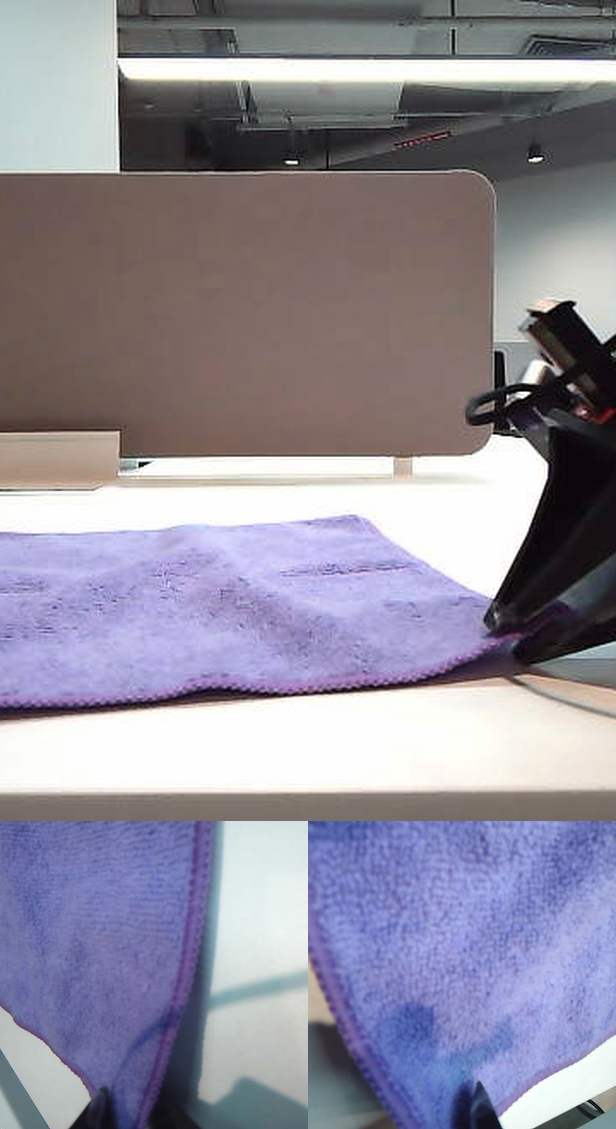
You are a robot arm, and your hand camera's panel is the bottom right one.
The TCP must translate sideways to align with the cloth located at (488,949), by 0.009 meters right.
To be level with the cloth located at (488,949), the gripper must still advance 0.017 meters.
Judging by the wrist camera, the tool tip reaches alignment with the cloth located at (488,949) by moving up.
